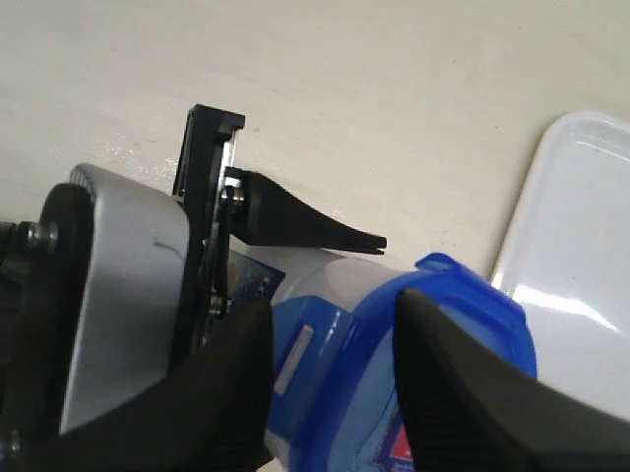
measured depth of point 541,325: 311 mm.
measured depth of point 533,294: 312 mm.
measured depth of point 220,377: 78 mm.
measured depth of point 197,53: 316 mm.
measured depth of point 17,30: 313 mm.
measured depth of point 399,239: 313 mm.
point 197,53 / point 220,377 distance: 279 mm.
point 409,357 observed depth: 102 mm.
